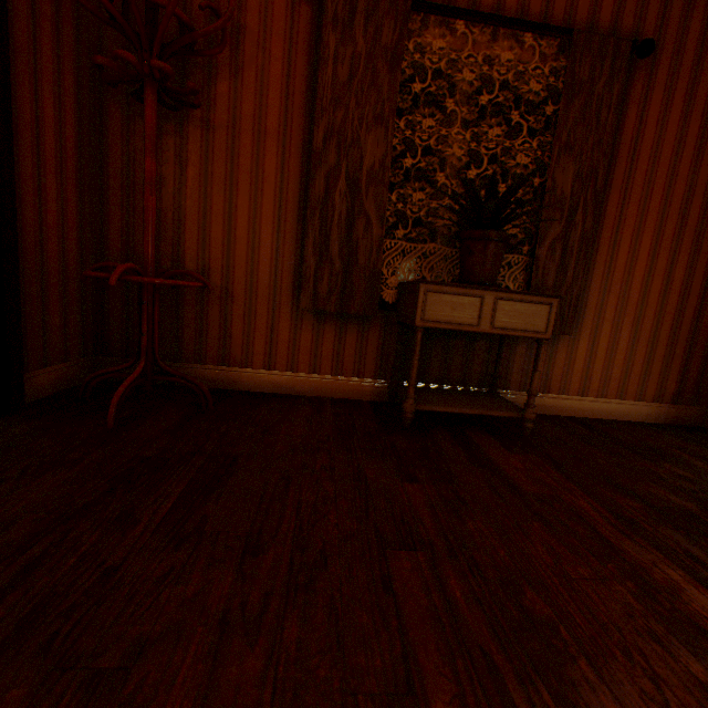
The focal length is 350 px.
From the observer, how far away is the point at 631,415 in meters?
2.82

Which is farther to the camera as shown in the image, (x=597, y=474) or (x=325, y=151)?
(x=325, y=151)

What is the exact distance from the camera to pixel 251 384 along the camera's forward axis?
8.32ft

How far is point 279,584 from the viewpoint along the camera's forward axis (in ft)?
2.98

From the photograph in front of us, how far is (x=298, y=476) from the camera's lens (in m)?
1.45

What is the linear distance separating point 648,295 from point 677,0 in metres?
1.93

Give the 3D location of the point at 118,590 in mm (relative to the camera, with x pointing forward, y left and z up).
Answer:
(843, 560, -563)

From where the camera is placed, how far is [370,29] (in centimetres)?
212

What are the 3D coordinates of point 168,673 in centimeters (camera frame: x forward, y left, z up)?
(68, 36, -61)

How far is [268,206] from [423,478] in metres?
1.94

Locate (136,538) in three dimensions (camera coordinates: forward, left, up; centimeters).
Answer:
(101, 62, -53)

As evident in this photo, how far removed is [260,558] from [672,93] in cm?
370

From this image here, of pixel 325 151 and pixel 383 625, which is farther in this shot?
pixel 325 151

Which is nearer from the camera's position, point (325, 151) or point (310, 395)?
point (325, 151)

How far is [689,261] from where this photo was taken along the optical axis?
8.70 ft

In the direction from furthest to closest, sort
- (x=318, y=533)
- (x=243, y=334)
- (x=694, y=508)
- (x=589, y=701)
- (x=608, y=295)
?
(x=608, y=295) → (x=243, y=334) → (x=694, y=508) → (x=318, y=533) → (x=589, y=701)

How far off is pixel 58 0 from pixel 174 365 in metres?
2.06

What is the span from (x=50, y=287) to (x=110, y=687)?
209cm

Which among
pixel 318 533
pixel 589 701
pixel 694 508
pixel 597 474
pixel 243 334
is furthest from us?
pixel 243 334

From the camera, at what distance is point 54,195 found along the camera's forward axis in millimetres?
1962

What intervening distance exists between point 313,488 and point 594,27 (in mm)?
3327

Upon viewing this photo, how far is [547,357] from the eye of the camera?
8.82 feet

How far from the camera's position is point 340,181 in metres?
2.25
